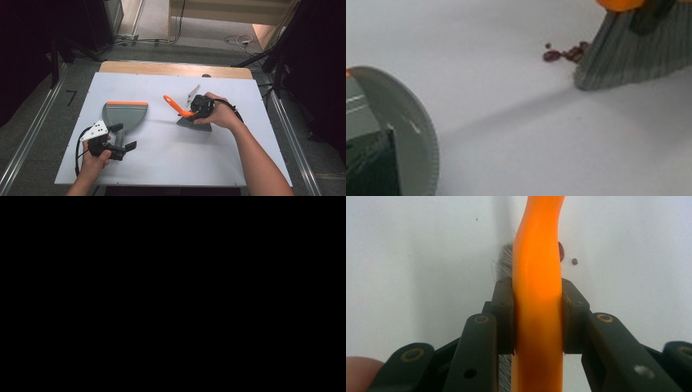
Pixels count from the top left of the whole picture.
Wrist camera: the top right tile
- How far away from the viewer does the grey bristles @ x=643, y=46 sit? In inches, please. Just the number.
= 12.5
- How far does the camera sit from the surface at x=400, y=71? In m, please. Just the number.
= 0.280
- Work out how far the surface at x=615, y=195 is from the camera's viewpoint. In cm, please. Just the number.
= 22.3
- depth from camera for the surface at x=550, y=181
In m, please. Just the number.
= 0.223
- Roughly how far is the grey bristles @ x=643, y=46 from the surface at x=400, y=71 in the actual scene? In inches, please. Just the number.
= 7.1
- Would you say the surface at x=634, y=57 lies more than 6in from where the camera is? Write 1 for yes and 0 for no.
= 1
